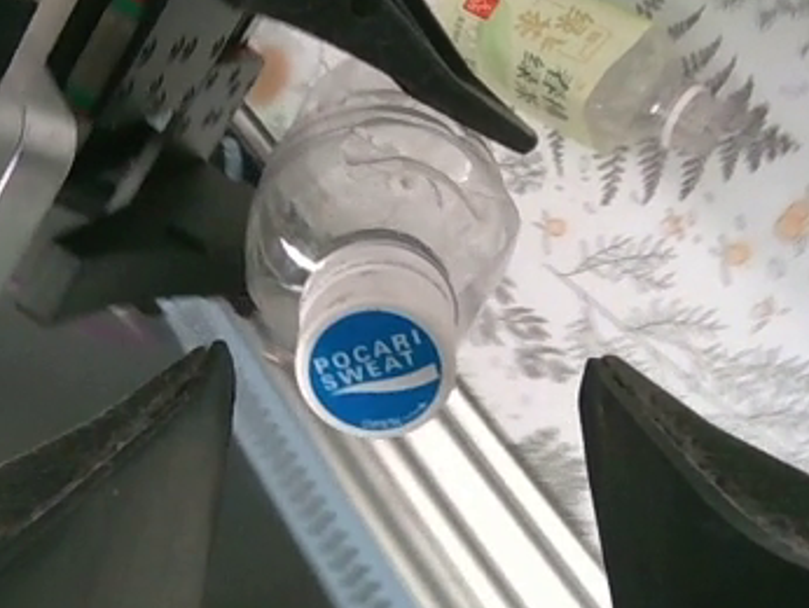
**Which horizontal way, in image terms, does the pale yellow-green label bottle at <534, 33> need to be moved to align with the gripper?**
left

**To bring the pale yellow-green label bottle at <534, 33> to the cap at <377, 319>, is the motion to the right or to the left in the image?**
left

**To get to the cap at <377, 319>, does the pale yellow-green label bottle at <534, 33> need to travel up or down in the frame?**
down

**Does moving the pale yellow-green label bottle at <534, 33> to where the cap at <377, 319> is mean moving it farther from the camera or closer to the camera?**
closer

